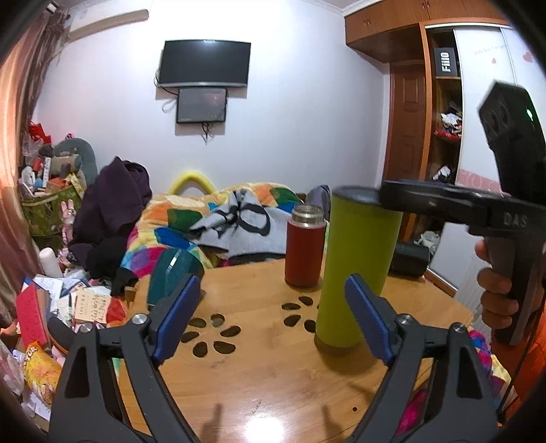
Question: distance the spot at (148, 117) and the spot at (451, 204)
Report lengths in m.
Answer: I get 1.850 m.

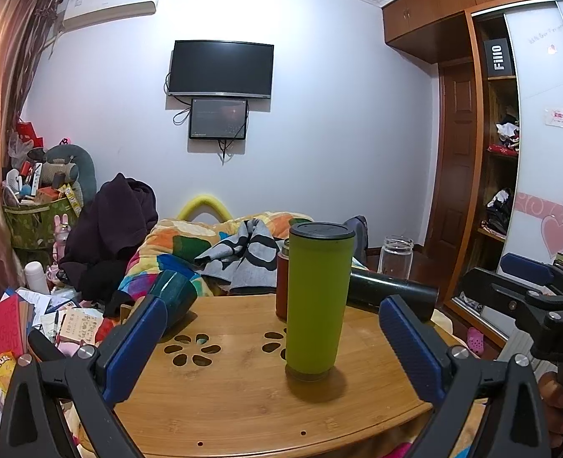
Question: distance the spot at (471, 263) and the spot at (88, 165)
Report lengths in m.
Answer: I get 2.751 m.

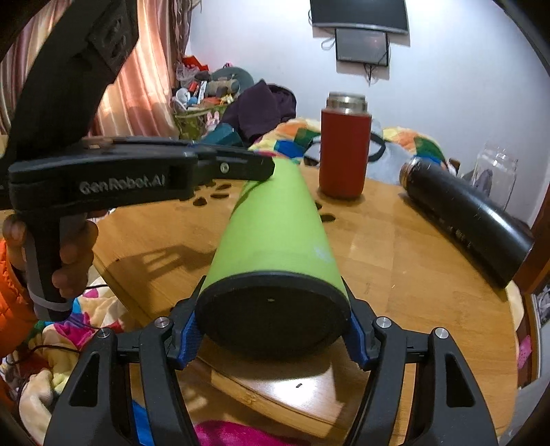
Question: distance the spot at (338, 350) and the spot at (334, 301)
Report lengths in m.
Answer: I get 0.060 m.

